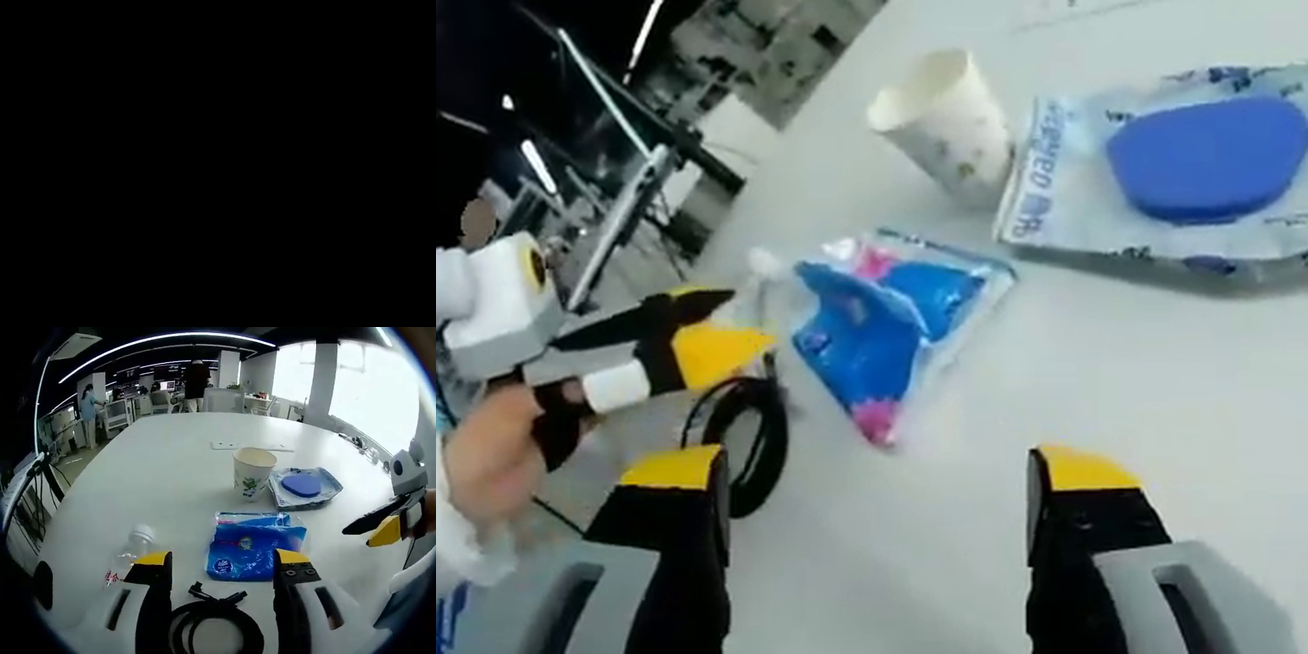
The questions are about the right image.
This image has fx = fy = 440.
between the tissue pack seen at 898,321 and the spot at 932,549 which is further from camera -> tissue pack seen at 898,321
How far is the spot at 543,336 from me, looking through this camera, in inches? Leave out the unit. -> 7.4
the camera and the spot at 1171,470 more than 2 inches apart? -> Yes
